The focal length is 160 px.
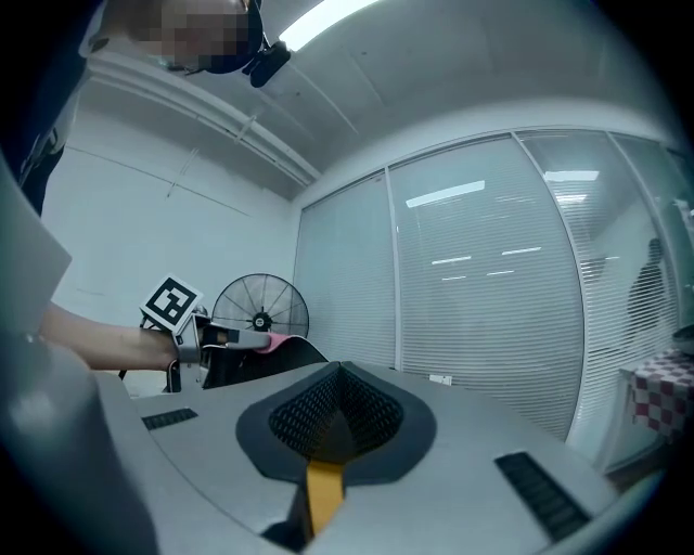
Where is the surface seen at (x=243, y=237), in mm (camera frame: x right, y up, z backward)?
(-983, 421, -1402)

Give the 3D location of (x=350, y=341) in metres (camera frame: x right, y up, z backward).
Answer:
(0.036, -0.420, -1.097)

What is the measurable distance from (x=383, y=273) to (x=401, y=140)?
4.090 feet

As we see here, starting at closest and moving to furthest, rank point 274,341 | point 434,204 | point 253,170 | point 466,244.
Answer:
1. point 274,341
2. point 466,244
3. point 434,204
4. point 253,170

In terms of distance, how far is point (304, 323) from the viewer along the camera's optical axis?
4.023 ft

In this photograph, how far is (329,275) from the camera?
1336 mm

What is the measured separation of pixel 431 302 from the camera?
848 mm

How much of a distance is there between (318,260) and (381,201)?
73.2cm

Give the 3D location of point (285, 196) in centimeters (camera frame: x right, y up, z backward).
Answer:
(-74.9, 106.3, -184.9)

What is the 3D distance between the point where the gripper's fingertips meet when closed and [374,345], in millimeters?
972

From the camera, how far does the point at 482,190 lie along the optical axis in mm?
754

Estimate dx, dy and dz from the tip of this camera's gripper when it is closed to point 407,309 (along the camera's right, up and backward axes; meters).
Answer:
(0.368, -0.111, -0.813)

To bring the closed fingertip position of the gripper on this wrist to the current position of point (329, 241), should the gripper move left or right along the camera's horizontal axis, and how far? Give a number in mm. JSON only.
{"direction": "left", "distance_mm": 140}

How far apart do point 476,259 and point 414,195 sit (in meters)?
0.602

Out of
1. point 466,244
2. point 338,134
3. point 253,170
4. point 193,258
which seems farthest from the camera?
point 338,134

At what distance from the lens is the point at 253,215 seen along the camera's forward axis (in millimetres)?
1501

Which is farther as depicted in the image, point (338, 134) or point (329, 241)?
point (338, 134)

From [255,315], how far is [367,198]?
1295 millimetres

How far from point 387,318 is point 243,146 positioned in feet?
7.774

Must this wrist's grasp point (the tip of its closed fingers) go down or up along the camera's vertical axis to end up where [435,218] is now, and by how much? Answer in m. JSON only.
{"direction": "up", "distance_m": 0.449}

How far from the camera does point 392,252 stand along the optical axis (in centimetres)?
105.3

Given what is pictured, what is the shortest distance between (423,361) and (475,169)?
125.1 cm

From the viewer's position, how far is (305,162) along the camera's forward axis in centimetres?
148.3

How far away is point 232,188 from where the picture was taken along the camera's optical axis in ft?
4.376

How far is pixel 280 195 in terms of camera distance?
178.9cm

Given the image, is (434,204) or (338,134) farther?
(338,134)

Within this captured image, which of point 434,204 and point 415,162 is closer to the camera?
point 434,204
